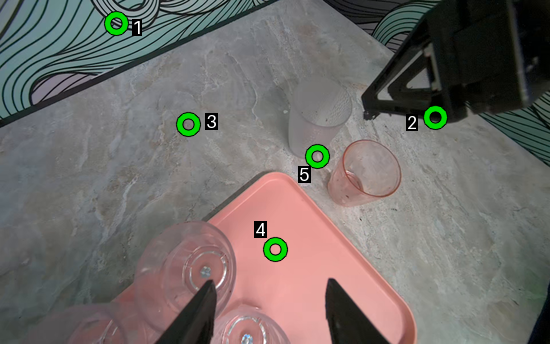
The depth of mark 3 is 32.7 cm.
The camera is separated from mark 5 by 32.5 cm.
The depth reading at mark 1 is 34.4 cm.
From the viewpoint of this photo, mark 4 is 26.3 cm away.
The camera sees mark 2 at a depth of 14.6 cm.
